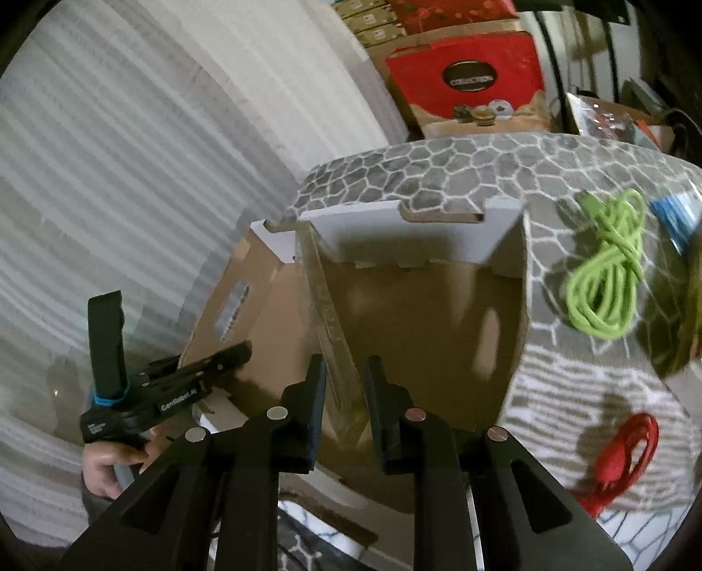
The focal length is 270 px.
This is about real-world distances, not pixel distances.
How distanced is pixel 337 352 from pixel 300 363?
0.09 metres

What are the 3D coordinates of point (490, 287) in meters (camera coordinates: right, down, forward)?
(0.096, -0.002, 0.160)

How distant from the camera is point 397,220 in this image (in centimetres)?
16.3

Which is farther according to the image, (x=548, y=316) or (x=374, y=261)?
(x=374, y=261)

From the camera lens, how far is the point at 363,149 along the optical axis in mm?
492

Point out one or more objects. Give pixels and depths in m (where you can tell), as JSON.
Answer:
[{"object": "box", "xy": [417, 316], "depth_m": 0.180}, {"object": "red cable", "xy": [631, 453]}, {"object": "blue packet", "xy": [675, 215]}, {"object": "plate", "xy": [326, 308]}, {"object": "coiled green cable", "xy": [610, 272]}]

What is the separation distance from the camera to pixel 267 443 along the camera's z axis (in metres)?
0.06

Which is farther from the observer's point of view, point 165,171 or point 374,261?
point 165,171

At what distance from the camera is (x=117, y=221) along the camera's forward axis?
30.8 cm

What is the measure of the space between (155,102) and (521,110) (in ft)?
2.23

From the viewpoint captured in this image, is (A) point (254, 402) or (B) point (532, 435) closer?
(B) point (532, 435)

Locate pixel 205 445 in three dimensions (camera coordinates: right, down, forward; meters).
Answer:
(-0.040, 0.044, 0.061)

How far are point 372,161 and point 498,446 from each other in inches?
12.58

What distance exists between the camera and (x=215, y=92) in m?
0.29

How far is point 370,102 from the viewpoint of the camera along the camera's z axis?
0.51 metres

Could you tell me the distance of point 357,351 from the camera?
0.620 ft

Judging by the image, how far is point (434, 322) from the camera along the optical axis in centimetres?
17.1

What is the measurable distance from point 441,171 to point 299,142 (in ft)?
0.84
